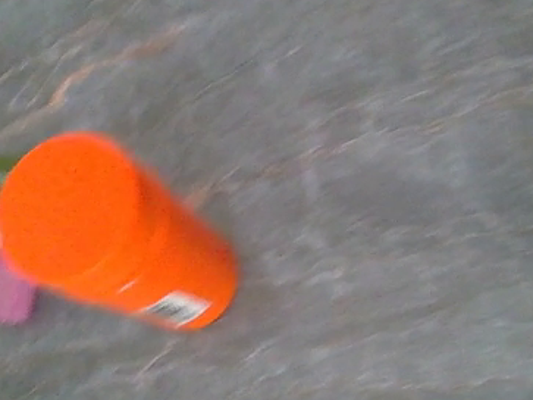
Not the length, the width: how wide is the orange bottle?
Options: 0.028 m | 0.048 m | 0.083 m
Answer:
0.048 m
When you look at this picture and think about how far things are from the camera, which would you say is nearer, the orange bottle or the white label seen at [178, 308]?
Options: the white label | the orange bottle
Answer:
the orange bottle
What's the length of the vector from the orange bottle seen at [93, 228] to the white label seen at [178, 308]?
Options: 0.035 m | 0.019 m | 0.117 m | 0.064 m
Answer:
0.064 m
